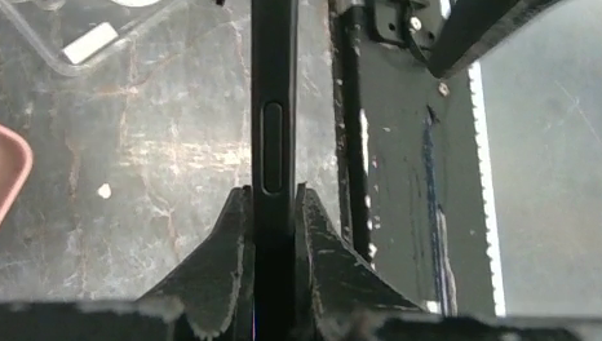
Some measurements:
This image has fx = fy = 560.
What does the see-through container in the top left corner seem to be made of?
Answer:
Clear plastic
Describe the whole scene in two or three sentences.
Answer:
A slim black object with a long rounded button or slot on its edge stands upright in the middle of the view, held in a dark gripper. Behind it is a grey, marble-patterned surface with a see-through container at the top left and a pinkish rounded object at the left edge. On the right are dark, scuffed hardware and a plain grey area beyond it.
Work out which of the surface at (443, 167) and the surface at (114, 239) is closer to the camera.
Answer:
The surface at (114, 239)
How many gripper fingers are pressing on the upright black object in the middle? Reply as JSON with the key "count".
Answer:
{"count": 2}
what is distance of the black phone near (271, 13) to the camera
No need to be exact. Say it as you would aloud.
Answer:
Nine centimetres
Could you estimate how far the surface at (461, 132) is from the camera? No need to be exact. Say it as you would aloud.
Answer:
Forty-four centimetres
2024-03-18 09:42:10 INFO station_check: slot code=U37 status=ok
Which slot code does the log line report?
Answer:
The log line reports slot code U37.
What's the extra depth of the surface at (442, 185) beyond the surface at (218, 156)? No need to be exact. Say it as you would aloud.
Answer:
Nine centimetres
